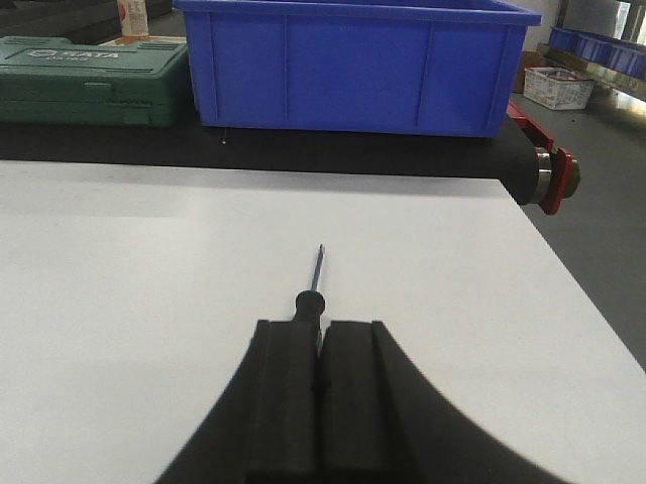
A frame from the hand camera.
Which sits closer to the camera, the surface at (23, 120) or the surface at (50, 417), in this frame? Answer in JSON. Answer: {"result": "surface at (50, 417)"}
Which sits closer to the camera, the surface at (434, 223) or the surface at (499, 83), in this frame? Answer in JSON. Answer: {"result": "surface at (434, 223)"}
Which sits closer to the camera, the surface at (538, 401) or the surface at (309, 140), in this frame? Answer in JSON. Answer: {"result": "surface at (538, 401)"}
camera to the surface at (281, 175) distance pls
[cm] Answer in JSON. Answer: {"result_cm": 69.1}
